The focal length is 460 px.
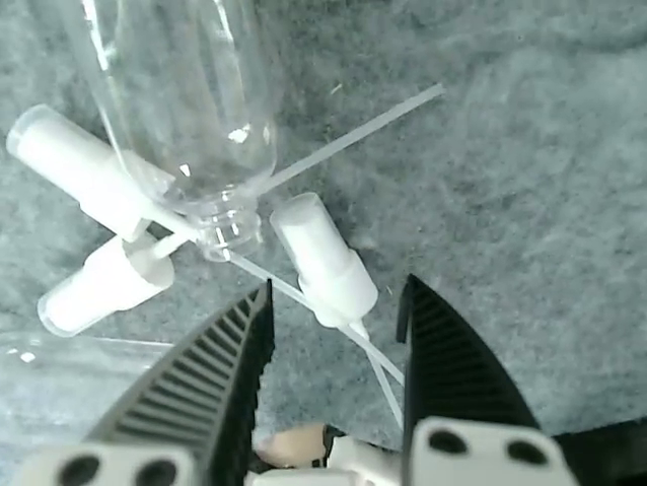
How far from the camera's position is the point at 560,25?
5.39 inches

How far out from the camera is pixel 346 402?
19.3 centimetres

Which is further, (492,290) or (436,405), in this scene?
(492,290)

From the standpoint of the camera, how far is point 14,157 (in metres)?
0.151

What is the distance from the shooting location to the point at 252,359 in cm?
10.7

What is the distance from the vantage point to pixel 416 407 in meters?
0.088

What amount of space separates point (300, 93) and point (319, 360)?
10.3 centimetres

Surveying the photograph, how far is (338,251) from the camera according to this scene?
0.157 meters

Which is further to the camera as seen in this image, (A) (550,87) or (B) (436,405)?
(A) (550,87)

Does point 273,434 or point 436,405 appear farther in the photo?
point 273,434

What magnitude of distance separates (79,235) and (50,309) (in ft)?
0.097

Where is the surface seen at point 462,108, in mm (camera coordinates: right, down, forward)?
(44, -43, 146)

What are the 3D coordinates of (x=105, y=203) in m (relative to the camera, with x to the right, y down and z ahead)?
(-0.067, -0.012, 0.141)

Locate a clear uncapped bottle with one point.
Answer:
(191, 101)

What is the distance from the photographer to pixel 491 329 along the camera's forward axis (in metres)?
0.180

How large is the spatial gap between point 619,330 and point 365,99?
135 millimetres

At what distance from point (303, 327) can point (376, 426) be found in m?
0.060

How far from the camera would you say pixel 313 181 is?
0.155 metres
